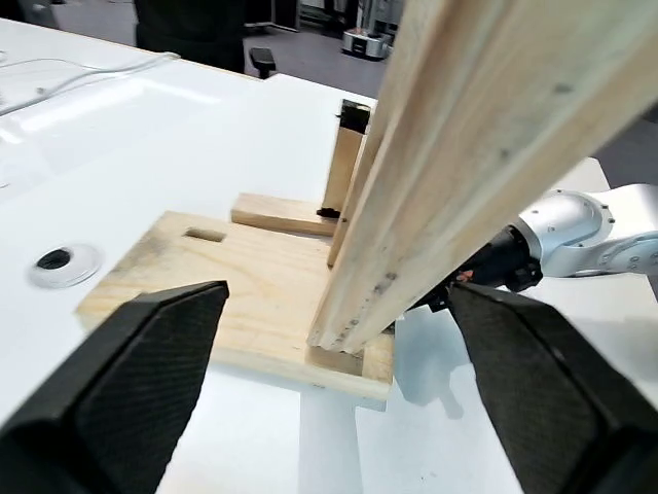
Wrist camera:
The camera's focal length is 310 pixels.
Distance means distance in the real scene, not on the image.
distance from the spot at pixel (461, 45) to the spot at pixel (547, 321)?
6.0 cm.

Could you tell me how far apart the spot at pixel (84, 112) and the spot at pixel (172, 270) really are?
42.7 cm.

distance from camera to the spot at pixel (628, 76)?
6.0 cm.

